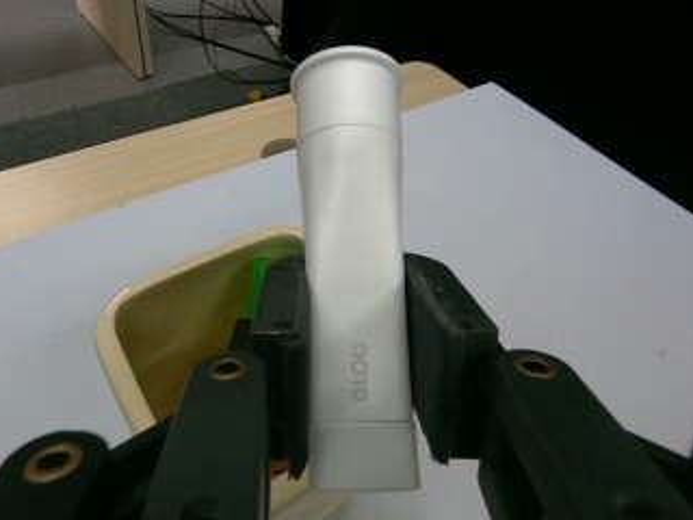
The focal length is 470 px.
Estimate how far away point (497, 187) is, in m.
0.386
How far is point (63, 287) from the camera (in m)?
0.277
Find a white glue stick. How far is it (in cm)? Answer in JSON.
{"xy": [356, 449], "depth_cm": 8.2}
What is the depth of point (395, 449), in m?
0.082
